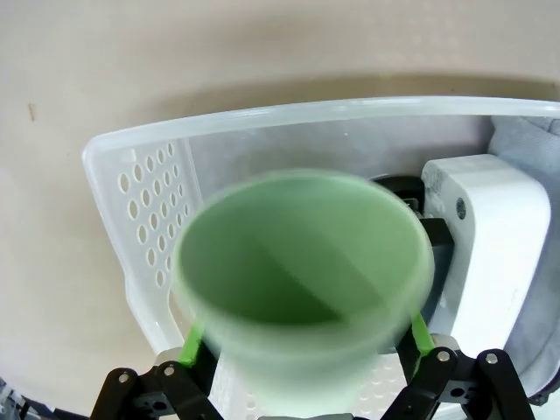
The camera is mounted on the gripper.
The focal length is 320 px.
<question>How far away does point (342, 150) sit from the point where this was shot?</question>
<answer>0.174 metres.</answer>
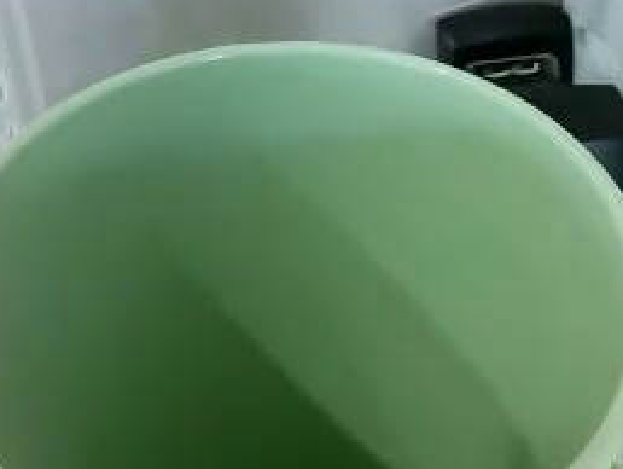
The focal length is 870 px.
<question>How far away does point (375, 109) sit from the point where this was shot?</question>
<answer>0.121 metres.</answer>
